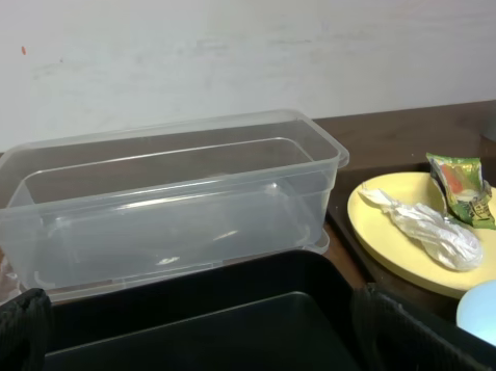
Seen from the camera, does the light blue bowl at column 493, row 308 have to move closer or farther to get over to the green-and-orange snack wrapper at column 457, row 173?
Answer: farther
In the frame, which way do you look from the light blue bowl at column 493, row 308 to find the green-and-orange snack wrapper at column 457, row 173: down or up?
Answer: up
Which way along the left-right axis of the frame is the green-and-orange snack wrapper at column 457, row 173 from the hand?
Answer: right
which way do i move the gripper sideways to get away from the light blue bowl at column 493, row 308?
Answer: left
